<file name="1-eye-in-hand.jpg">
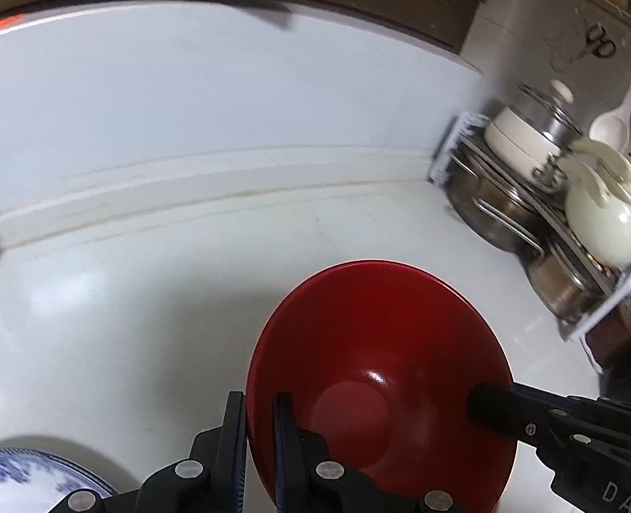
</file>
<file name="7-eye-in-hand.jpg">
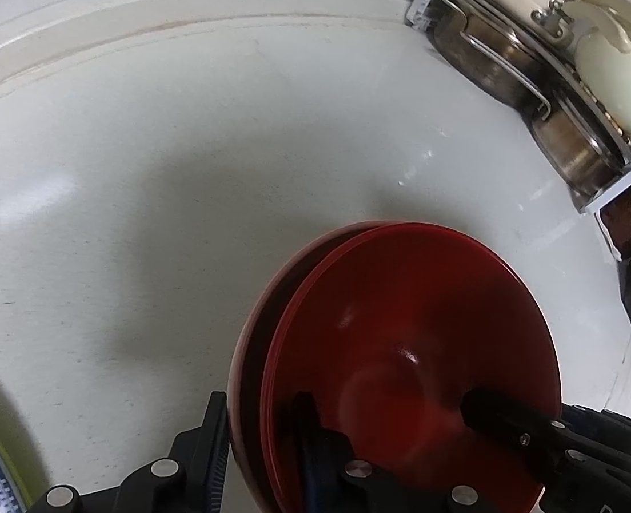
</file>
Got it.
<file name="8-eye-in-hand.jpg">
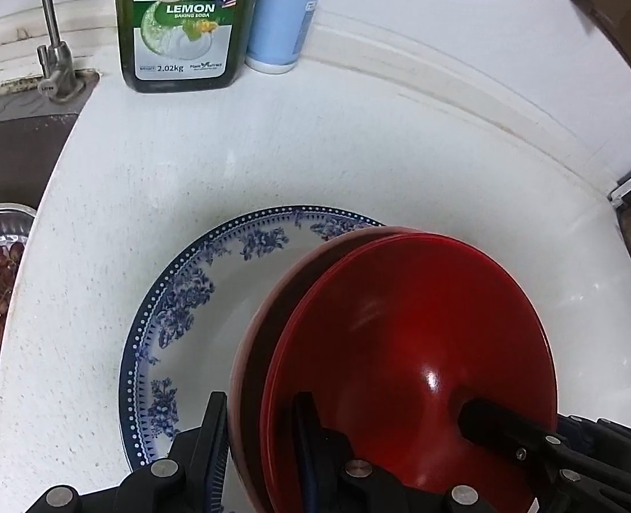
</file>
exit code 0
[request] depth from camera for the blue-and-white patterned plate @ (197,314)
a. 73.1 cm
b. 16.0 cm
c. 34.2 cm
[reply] b.
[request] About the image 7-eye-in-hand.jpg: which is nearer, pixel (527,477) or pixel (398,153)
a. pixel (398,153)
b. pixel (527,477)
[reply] b.
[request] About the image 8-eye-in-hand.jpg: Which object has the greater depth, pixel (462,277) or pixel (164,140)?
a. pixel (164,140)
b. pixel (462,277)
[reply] a.
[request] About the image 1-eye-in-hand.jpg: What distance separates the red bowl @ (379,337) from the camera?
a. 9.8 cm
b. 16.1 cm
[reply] b.
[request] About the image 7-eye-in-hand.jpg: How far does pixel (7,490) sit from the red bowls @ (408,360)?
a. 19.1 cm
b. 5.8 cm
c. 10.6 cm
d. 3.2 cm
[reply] a.
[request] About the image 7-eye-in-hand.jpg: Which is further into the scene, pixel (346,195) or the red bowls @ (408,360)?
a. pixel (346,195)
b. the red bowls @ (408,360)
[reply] a.
